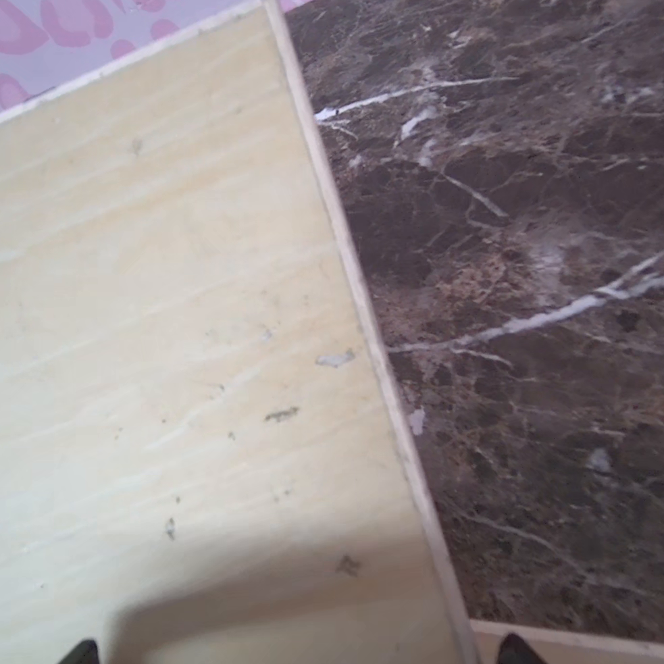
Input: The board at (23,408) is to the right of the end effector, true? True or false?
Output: False
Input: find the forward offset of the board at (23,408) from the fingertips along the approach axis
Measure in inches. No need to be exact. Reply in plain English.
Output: Along where the gripper points, the separation between its tips and the board at (23,408) is 1 inch.
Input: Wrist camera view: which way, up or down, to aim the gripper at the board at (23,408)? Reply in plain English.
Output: In the camera picture, the vertical way to aim at the board at (23,408) is up.
